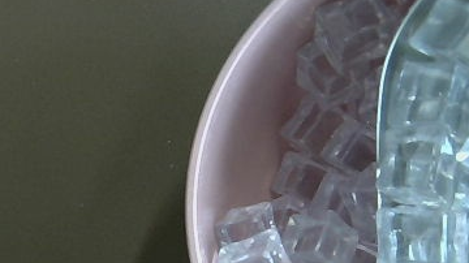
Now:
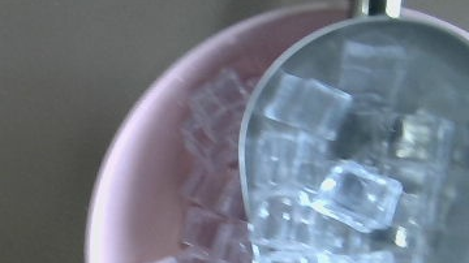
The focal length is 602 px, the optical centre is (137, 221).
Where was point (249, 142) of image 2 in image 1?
[391, 71]
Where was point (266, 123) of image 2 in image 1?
[410, 53]
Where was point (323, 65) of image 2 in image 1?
out of view
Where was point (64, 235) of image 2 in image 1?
[141, 168]
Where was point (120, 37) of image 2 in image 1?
out of view
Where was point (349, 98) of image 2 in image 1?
out of view
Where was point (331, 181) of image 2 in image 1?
out of view
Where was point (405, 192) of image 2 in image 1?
out of view
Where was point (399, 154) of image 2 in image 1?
out of view
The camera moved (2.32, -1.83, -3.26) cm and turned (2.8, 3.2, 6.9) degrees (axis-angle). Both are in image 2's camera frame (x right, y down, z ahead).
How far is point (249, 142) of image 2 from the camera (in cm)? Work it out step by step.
In image 1: (391, 71)
Lens distortion: small
Without the rotation = (391, 71) rotated by (-2.8, -3.2, -6.9) degrees = (332, 78)
Parallax in x = 332 - 249 = 83 px
Pixels from centre = 332 - 137 = 195 px
Depth = (focal length · move right - pixels from centre · move ahead) / parallax = (602 · 2.32 - 195 · (-3.26)) / 83 = (1396.64 - (-635.7)) / 83 = 2032.34 / 83 = 24.5 cm
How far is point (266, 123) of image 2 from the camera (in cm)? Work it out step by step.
In image 1: (410, 53)
Lens distortion: small
Without the rotation = (410, 53) rotated by (-2.8, -3.2, -6.9) degrees = (348, 59)
Parallax in x = 348 - 266 = 82 px
Pixels from centre = 348 - 137 = 211 px
Depth = (focal length · move right - pixels from centre · move ahead) / parallax = (602 · 2.32 - 211 · (-3.26)) / 82 = (1396.64 - (-687.86)) / 82 = 2084.5 / 82 = 25.4 cm
